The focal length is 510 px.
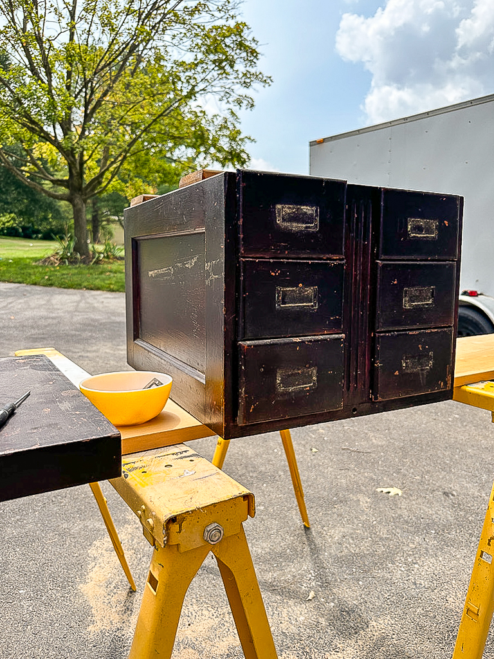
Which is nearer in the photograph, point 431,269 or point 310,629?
point 431,269

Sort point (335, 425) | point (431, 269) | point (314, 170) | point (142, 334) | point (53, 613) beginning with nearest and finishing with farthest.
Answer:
point (431, 269) < point (142, 334) < point (53, 613) < point (335, 425) < point (314, 170)

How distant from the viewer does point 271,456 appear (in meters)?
3.15

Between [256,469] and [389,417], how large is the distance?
4.70 feet

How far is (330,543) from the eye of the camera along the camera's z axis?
85.4 inches

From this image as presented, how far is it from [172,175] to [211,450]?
11734 millimetres

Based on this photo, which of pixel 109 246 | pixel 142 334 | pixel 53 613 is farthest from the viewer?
pixel 109 246

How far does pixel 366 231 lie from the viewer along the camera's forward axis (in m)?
1.10

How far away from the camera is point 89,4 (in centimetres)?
1181

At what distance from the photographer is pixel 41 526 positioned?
2.36m

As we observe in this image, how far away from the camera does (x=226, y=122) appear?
44.1 ft

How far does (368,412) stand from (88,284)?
10.8m

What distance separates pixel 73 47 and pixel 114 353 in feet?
30.5

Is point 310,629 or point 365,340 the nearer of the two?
point 365,340

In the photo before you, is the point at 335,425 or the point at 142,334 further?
the point at 335,425

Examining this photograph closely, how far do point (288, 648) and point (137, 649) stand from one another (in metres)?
1.00

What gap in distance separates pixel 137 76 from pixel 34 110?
263cm

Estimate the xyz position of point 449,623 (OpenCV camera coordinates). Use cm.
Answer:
(67, 98, 169)

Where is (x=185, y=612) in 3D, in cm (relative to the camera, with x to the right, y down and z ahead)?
(-21, 98, 176)

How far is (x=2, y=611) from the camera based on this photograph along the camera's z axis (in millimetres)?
1759

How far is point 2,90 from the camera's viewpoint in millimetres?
11375

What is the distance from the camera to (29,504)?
258 cm

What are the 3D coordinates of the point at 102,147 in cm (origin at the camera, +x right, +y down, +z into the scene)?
(-364, -459, 1282)
